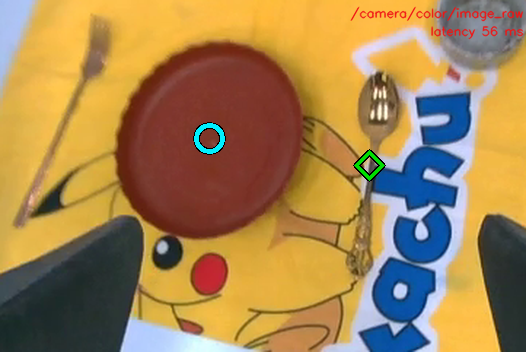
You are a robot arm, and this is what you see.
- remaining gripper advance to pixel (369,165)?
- 20.5 centimeters.
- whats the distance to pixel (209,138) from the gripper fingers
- 36.4 centimeters.
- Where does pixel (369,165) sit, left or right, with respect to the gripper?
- Right.
